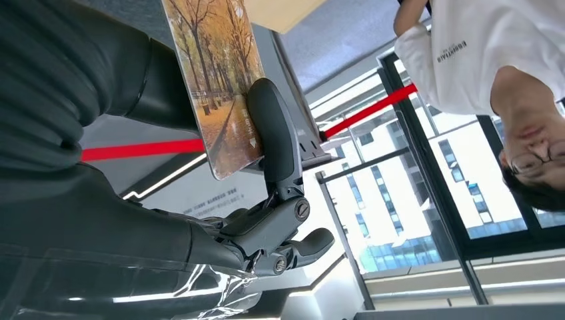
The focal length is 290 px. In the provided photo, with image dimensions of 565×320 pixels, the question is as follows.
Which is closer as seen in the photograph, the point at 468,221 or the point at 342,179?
the point at 468,221

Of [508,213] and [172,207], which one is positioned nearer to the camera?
[508,213]

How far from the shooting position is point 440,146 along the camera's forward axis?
323.4 centimetres

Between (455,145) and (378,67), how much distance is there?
4.029 ft

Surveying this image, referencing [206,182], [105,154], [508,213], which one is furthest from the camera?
[206,182]

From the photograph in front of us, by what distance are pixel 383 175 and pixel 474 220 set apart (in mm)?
1119

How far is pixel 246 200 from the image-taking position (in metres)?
3.510

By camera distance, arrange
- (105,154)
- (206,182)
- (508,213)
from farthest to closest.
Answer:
(206,182) → (508,213) → (105,154)

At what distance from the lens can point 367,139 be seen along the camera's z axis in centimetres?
386.0

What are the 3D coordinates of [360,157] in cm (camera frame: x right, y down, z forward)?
(107.6, -9.4, 394.6)

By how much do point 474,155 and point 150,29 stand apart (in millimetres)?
3226

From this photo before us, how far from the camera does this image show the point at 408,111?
3296 mm

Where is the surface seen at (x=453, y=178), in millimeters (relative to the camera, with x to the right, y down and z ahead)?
(1912, 161, 3175)

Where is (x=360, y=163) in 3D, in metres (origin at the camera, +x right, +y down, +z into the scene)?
(1.083, -0.012, 3.938)

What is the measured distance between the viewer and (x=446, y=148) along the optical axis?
10.502ft

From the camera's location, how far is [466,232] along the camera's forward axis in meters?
3.095

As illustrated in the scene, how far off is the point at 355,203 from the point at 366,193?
22.7cm

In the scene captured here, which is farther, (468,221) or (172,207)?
(172,207)

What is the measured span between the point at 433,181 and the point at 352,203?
1193 millimetres

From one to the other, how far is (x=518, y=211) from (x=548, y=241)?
33.7 cm

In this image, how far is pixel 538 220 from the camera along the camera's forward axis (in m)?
2.761

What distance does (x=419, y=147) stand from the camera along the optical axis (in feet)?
10.577

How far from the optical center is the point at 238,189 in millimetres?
3585
